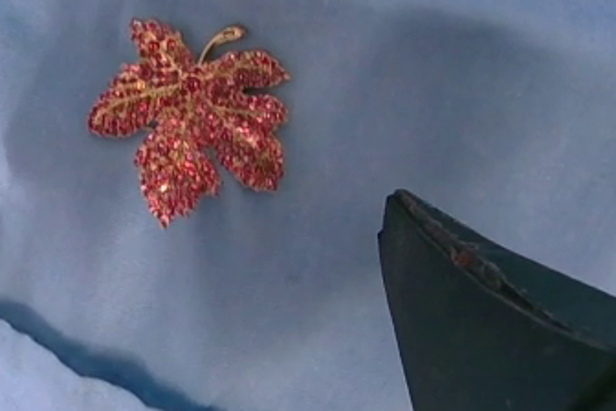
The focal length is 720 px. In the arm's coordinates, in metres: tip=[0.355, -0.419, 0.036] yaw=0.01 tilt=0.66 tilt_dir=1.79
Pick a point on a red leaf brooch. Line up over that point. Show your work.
Red leaf brooch: pixel (200, 103)
Spot straight below the gripper: (194, 184)
Offset right in the image ≈ 0.002 m
Offset up in the image ≈ 0.019 m
Image right, in the arm's axes = (cos(yaw), sin(yaw)) = (cos(0.01), sin(0.01)) = (1.000, 0.010)
Image up, in the arm's axes = (-sin(yaw), cos(yaw)) = (-0.010, 1.000)
Move = offset right × image right + offset up × image up = 0.002 × (1.000, 0.010) + 0.019 × (-0.010, 1.000) = (0.002, 0.019) m
New position = tip + move = (0.355, -0.419) + (0.002, 0.019) = (0.357, -0.400) m
Distance to move = √(0.002² + 0.019²) = 0.019 m
Lined up before moving (within 0.02 m)? 0.019 < 0.02, so yes
